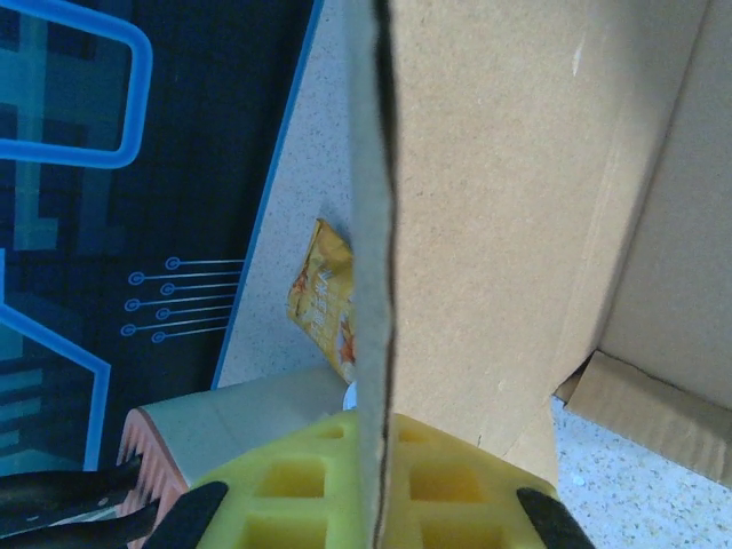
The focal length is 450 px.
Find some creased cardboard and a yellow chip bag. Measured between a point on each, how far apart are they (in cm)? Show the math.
Creased cardboard: pixel (679, 426), depth ~ 23.9 cm
Yellow chip bag: pixel (321, 292), depth ~ 42.2 cm
Gap across the image ~ 22.2 cm
Depth gap = 42.2 - 23.9 = 18.3 cm
Total distance = sqrt(gap across the image**2 + depth gap**2) = sqrt(22.2**2 + 18.3**2) = 28.8 cm
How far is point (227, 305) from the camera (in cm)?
62.5
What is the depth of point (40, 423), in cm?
52.3
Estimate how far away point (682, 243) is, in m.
0.24
